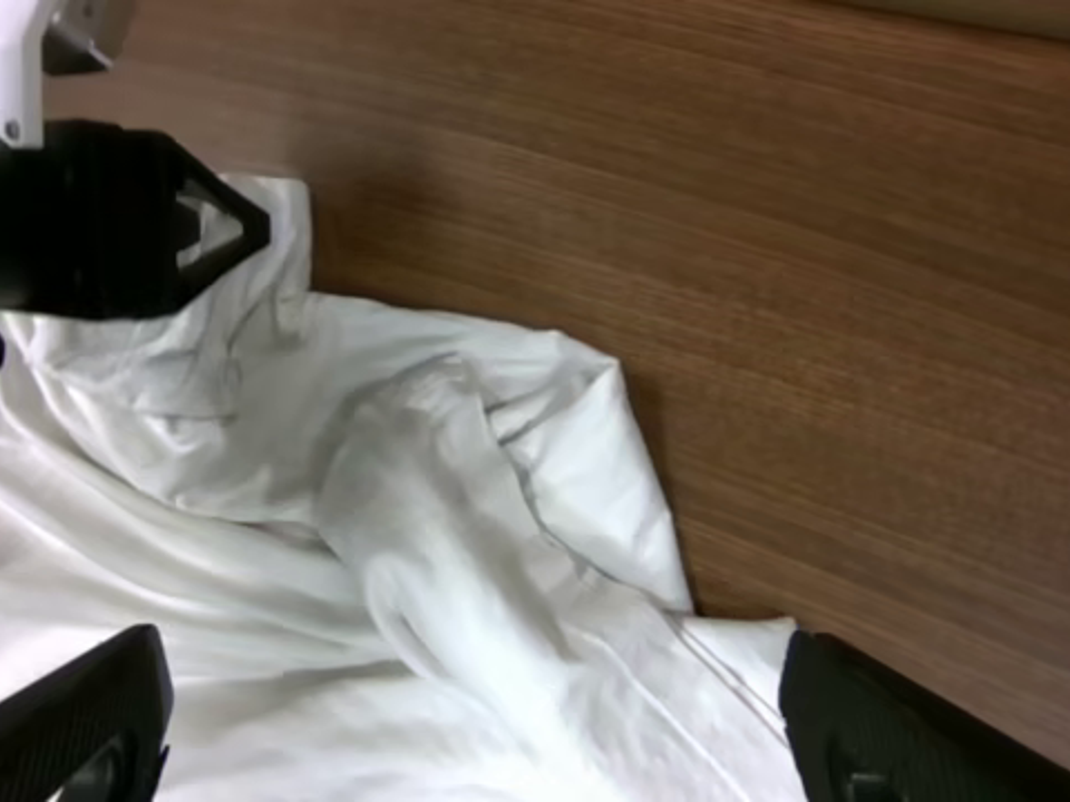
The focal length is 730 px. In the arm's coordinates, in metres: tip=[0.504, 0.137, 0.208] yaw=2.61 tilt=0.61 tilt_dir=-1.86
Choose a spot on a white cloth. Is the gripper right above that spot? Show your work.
White cloth: pixel (326, 480)
Going straight down, the gripper lands at: (576, 563)
Error right in the picture ≈ -0.112 m
Error up in the picture ≈ 0.035 m
Picture right, in the arm's axes = (cos(yaw), sin(yaw)) = (cos(2.61), sin(2.61)) = (-0.862, 0.507)
Picture up, in the arm's axes = (-sin(yaw), cos(yaw)) = (-0.507, -0.862)
Move = error right × picture right + error up × picture up = -0.112 × (-0.862, 0.507) + 0.035 × (-0.507, -0.862) = (0.079, -0.087) m
New position = tip + move = (0.504, 0.137) + (0.079, -0.087) = (0.583, 0.050) m
Distance to move = √(0.079² + (-0.087)²) = 0.118 m
Lined up (within 0.02 m)? 0.118 ≥ 0.02, so no
